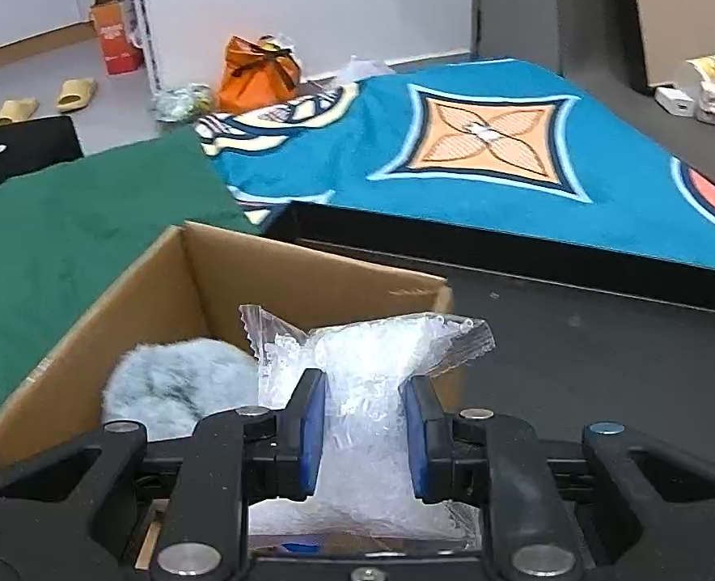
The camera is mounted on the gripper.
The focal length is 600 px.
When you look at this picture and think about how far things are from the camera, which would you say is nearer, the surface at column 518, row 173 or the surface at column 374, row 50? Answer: That would be the surface at column 518, row 173.
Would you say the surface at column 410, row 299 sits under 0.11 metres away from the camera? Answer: no
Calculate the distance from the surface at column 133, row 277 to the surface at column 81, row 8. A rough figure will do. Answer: Just about 2.49 metres.
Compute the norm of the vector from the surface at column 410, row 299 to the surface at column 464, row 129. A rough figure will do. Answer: approx 0.34 metres
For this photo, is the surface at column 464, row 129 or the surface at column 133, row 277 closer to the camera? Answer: Closer: the surface at column 133, row 277
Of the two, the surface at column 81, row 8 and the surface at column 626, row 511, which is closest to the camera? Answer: The surface at column 626, row 511 is nearer.
